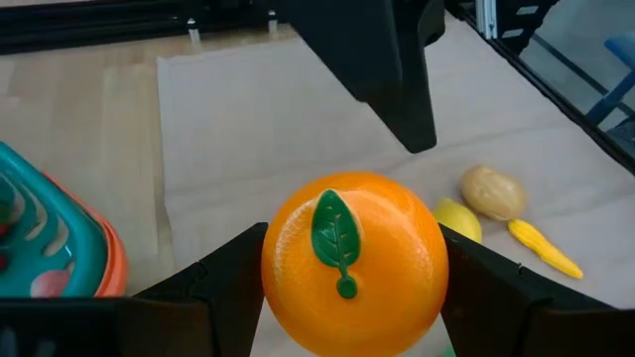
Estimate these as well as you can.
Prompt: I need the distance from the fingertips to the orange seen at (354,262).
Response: 3.9 centimetres

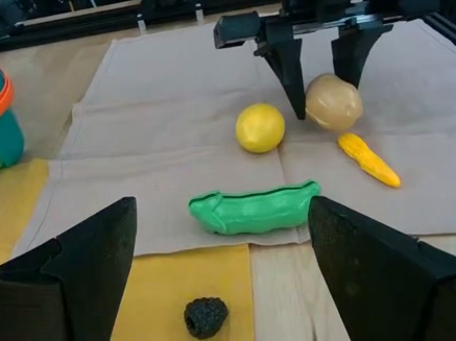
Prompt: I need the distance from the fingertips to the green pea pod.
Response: 13.5 centimetres

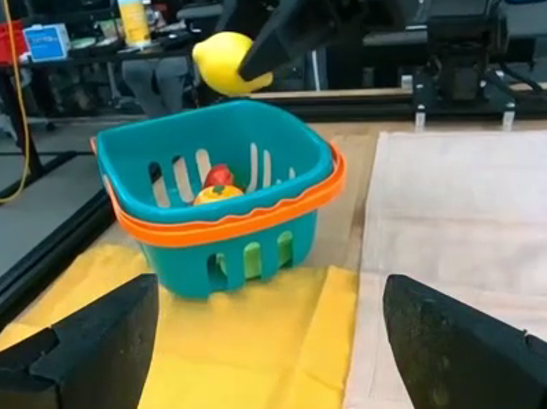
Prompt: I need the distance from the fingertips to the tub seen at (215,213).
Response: 17.1 centimetres

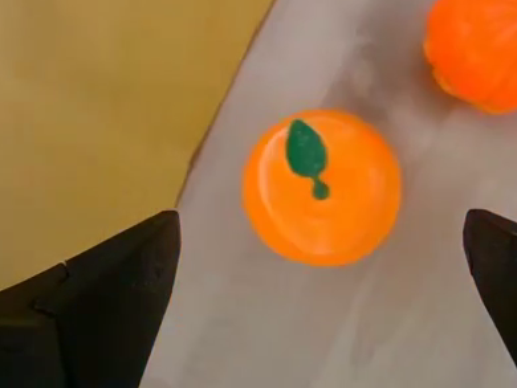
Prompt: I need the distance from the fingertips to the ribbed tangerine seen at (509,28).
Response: 8.3 centimetres

